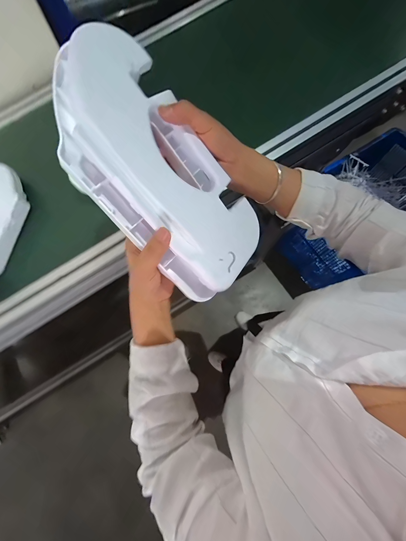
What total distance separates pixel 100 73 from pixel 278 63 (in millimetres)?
986

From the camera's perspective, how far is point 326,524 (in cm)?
14.5

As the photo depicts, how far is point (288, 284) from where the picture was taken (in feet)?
5.041

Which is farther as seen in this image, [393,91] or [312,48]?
[312,48]

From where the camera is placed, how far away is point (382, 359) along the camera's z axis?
0.172 metres

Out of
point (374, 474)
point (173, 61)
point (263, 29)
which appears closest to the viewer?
point (374, 474)

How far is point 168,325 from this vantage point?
293 mm

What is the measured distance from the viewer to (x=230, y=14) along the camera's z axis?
725mm

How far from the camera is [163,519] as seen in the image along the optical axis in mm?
229

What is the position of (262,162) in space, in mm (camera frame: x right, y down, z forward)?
(79, -144, 289)

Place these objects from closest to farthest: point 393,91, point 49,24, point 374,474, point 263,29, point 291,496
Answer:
point 374,474, point 291,496, point 393,91, point 49,24, point 263,29

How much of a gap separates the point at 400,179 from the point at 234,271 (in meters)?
1.607

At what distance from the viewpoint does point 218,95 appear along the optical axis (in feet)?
3.301

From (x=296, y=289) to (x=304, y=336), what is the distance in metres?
1.361

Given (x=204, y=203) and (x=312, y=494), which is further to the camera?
(x=204, y=203)

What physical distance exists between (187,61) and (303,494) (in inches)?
49.83

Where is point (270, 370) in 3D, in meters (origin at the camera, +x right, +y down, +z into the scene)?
(0.081, 0.120, 0.261)

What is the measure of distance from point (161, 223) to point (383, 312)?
0.788 feet

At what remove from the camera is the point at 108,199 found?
0.721 ft

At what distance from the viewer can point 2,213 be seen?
405mm

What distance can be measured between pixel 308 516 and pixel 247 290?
1396mm

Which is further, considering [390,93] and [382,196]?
[382,196]

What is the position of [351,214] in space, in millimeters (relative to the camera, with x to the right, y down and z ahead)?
(213, -80, 312)
